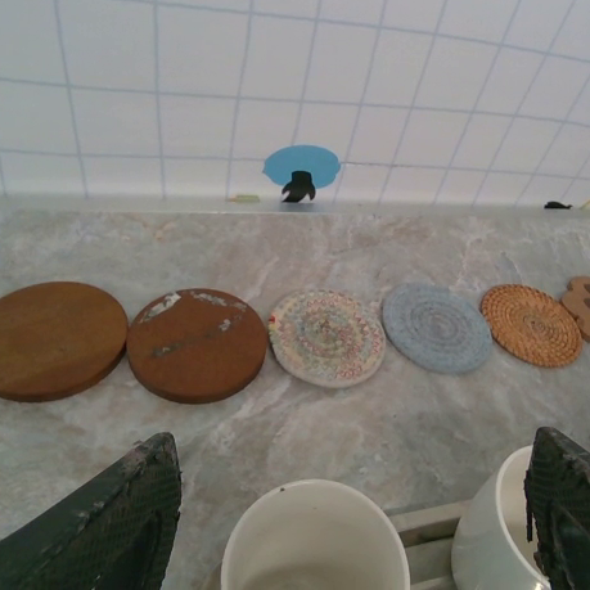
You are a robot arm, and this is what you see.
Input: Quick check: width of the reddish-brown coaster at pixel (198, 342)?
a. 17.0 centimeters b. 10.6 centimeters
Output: b. 10.6 centimeters
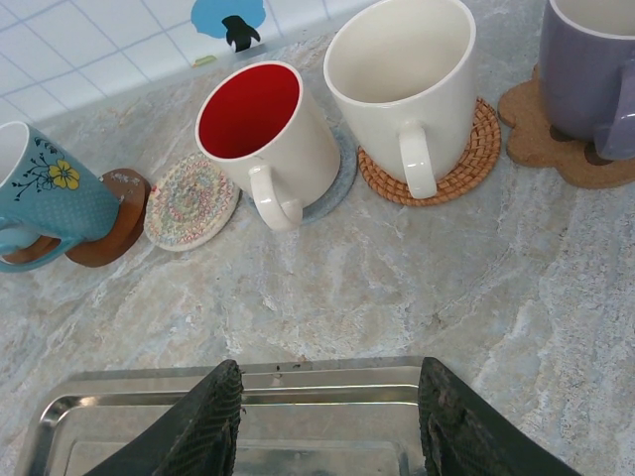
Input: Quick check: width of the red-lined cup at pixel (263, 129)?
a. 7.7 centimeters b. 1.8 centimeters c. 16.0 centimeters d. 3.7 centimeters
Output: a. 7.7 centimeters
